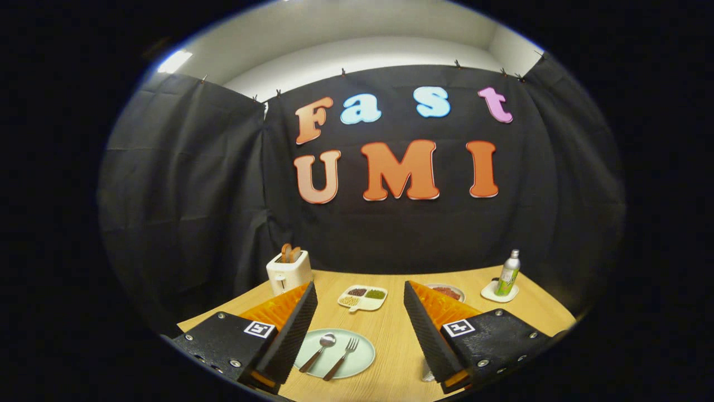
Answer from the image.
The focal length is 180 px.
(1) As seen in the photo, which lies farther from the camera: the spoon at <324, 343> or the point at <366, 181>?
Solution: The point at <366, 181>.
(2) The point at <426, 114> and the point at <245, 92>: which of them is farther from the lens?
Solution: The point at <245, 92>.
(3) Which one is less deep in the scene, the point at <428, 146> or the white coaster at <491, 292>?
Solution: The white coaster at <491, 292>.
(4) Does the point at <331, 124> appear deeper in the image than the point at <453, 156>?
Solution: Yes.
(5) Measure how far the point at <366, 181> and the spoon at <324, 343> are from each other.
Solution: 80.4 centimeters.
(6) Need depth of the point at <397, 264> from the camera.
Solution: 89.0 centimeters.
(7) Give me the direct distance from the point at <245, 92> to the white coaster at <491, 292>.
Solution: 247.0 centimeters.
